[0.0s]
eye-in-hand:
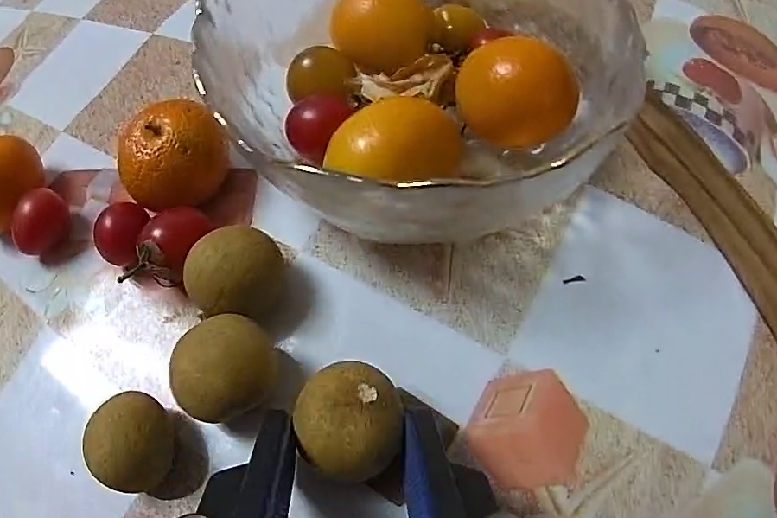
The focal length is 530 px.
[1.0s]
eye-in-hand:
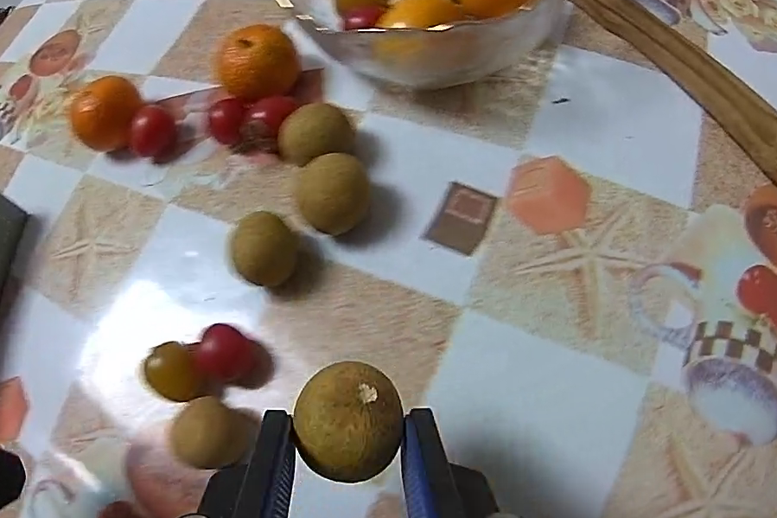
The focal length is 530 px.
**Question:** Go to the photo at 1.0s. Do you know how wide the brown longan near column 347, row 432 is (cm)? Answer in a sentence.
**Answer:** My estimate is 2.4 cm.

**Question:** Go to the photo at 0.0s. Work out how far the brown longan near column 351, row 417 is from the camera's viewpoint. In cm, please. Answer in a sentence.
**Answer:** The camera is 11.0 cm from the brown longan near column 351, row 417.

